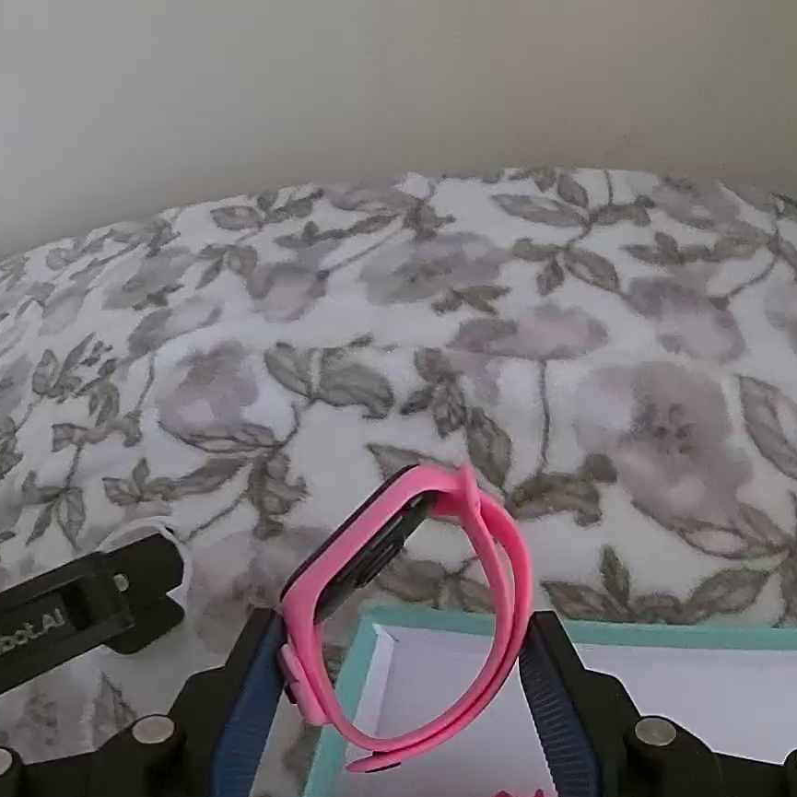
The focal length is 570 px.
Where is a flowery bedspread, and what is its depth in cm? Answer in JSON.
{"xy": [732, 407], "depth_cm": 19.0}
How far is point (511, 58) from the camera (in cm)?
28.5
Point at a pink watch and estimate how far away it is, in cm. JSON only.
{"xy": [420, 490], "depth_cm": 11.7}
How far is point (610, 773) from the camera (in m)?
0.068
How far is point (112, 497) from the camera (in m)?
0.252
